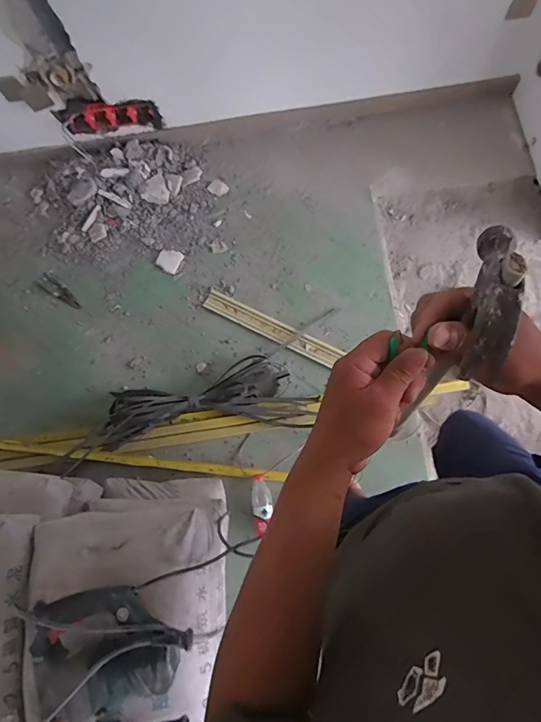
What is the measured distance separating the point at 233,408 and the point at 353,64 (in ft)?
5.09

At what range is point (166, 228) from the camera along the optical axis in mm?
1569

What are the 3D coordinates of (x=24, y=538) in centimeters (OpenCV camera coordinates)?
(-52.2, 37.6, 85.9)

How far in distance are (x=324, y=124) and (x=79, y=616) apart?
68.57 inches

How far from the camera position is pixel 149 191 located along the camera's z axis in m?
1.58

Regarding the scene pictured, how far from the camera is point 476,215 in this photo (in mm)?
1592

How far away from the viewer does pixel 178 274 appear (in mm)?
1516

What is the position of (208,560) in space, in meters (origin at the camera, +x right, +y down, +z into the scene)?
(-0.134, 0.434, 0.883)

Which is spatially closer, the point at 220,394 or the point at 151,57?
the point at 220,394

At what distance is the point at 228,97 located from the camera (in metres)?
1.85

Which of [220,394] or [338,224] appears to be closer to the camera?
[220,394]

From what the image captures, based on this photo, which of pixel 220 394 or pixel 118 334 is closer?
pixel 220 394

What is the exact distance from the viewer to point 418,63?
1657 mm

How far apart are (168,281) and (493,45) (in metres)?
1.46

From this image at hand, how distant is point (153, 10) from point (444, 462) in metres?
1.80

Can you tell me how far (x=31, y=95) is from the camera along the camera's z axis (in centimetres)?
136.2

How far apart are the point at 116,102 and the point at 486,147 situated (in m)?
1.45

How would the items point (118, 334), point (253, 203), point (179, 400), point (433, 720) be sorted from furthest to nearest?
point (253, 203), point (118, 334), point (179, 400), point (433, 720)

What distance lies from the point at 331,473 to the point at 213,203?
1471 millimetres

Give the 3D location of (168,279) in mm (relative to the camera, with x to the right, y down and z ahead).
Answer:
(-381, -304, 1519)

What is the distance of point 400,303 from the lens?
148.9 cm

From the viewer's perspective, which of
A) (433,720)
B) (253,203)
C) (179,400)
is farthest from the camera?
(253,203)

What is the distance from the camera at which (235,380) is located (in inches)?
53.80
